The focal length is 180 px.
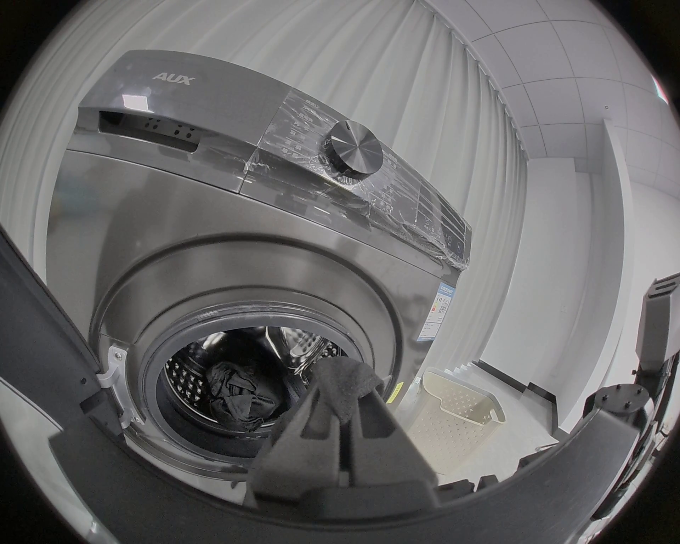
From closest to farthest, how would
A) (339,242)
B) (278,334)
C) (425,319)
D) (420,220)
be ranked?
(339,242)
(420,220)
(425,319)
(278,334)

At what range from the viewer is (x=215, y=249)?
0.462ft

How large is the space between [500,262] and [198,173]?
2072 mm

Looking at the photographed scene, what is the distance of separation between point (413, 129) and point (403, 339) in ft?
2.87

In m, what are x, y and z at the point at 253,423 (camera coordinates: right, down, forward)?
(-0.172, 0.303, 0.279)

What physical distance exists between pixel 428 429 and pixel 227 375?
718 millimetres

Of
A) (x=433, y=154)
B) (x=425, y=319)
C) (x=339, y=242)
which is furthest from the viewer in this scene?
(x=433, y=154)

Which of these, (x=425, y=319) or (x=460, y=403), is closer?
(x=425, y=319)

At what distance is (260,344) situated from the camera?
0.48 m

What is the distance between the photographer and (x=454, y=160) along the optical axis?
814mm

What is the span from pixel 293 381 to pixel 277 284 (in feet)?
1.49

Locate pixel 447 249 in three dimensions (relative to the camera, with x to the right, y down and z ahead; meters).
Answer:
(0.168, -0.034, 0.262)

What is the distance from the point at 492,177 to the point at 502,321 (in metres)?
1.68

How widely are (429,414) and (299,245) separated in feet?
2.48

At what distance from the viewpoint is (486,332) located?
1.68 m

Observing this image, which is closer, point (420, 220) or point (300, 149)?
point (300, 149)

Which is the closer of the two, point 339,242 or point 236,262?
point 236,262

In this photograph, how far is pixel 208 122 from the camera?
9.8 centimetres

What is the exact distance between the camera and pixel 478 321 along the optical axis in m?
1.44

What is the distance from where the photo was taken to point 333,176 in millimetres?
157

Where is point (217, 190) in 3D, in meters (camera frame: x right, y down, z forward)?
(-0.099, -0.066, 0.124)

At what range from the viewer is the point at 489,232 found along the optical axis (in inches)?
45.39

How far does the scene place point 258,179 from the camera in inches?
5.33
